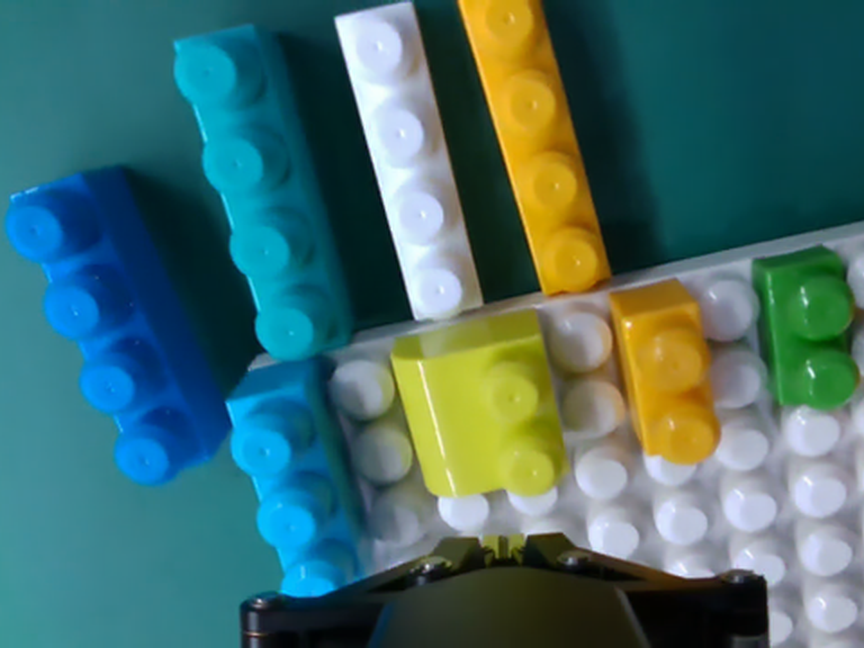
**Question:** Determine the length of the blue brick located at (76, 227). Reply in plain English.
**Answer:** Along its longest axis, the blue brick located at (76, 227) measures 5 in.

